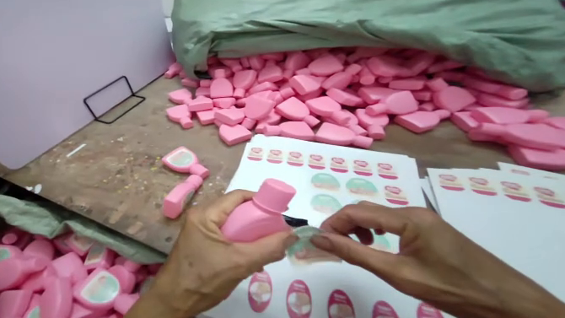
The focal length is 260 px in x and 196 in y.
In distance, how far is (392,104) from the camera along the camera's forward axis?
58.4cm

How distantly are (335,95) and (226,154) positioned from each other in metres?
0.27

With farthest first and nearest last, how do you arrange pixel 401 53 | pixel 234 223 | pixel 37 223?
pixel 401 53
pixel 37 223
pixel 234 223

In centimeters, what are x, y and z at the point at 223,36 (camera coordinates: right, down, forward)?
(-11.5, -34.1, 50.1)

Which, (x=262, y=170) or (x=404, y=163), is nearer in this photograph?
(x=262, y=170)

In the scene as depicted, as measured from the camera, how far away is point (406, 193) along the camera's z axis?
1.525 feet

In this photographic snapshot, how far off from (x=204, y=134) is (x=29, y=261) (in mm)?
412

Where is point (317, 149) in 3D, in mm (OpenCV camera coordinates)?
(55, -24, 509)

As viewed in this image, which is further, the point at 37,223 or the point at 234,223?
the point at 37,223

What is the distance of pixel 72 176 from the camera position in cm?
42.1

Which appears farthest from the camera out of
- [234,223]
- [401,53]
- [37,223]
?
[401,53]

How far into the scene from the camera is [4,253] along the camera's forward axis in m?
0.38

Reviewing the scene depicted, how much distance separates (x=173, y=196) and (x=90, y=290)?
20.8cm

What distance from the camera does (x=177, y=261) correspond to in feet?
0.62

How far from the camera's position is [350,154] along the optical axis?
20.12 inches

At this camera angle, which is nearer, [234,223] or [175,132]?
[234,223]

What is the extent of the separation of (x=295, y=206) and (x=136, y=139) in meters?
0.35

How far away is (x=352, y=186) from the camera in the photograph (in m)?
0.46

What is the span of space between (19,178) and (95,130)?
19.7 cm

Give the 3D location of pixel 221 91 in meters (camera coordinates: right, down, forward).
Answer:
(-0.138, -0.209, 0.588)

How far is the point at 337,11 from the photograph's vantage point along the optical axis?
1.885 ft

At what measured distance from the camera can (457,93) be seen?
1.998 ft

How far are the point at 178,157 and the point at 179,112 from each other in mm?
169
